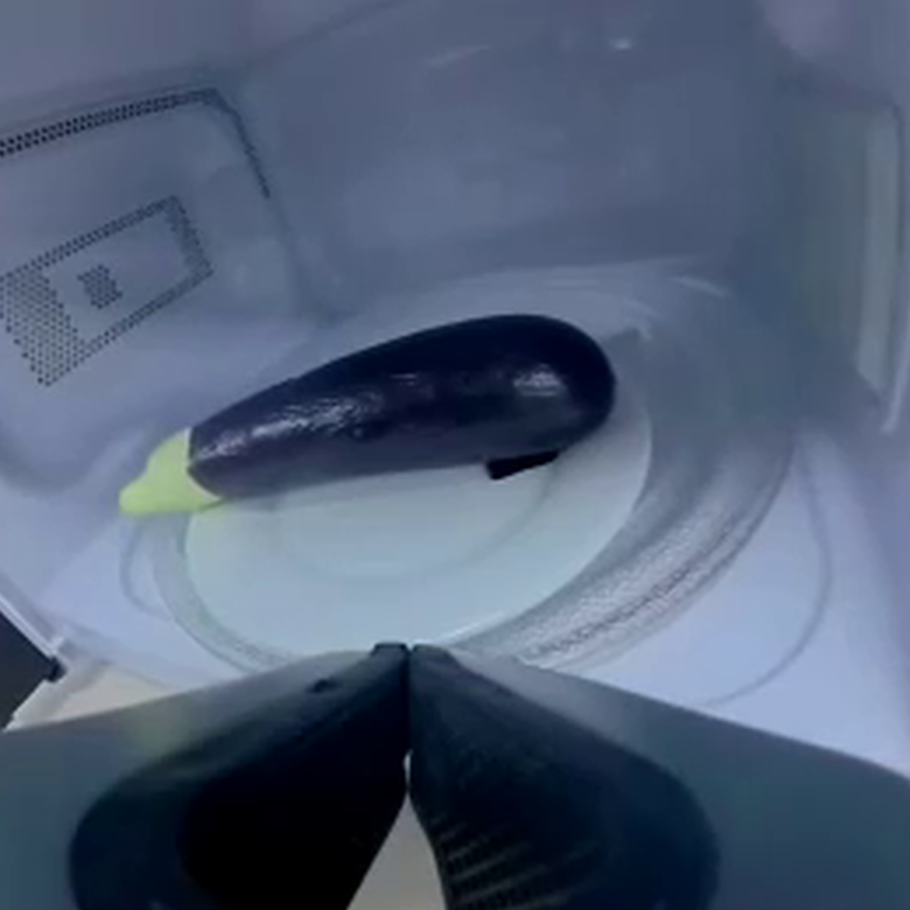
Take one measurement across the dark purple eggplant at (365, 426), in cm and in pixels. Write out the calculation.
Real size ≈ 3.8 cm
Edge pixels: (357, 353), (371, 478)
Size in pixels = √((371 - 357)² + (478 - 353)²) = 126 px
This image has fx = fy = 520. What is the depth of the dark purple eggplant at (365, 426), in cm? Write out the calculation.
Distance = focal length × real size / size in pixels = 520 × 3.8 / 126 = 15.7 cm
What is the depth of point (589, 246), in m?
0.287
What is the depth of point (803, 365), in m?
0.171
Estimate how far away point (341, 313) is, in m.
0.359
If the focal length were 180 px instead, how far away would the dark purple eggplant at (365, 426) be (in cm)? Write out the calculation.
Distance = focal length × real size / size in pixels = 180 × 3.8 / 126 = 5.4 cm
